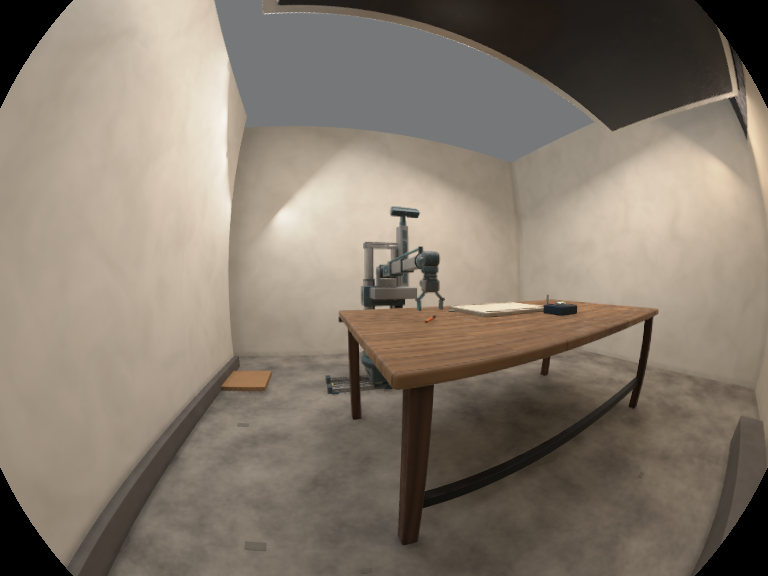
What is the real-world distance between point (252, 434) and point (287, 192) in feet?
8.527

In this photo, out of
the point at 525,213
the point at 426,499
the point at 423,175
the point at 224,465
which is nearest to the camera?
the point at 426,499

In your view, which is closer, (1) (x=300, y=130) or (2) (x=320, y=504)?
(2) (x=320, y=504)

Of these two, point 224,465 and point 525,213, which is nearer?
point 224,465

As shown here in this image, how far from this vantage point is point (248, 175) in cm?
263.9

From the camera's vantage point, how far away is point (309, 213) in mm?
2876

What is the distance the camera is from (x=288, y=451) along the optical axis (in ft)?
3.626

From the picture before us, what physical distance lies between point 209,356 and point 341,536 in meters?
1.699

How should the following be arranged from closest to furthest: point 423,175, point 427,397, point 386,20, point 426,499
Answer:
point 427,397 < point 426,499 < point 386,20 < point 423,175

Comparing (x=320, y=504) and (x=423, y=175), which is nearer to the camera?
(x=320, y=504)

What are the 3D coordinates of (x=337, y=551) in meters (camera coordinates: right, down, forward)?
(-0.157, 0.892, 0.523)

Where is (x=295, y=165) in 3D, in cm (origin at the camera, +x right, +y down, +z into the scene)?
(-110.0, -152.2, 279.6)

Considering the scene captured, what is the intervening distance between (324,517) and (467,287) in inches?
128.49

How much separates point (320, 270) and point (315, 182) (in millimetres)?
1094

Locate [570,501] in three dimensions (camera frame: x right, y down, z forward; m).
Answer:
(0.772, 0.884, 0.584)

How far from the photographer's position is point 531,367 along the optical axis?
2251 millimetres

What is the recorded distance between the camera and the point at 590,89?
89.6 centimetres

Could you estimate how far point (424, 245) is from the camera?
10.785ft

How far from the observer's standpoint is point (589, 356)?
2275mm

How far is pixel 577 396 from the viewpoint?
1470 mm

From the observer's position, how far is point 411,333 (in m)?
0.872

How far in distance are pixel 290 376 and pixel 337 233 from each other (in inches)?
67.25

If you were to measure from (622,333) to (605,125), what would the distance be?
221.4 centimetres
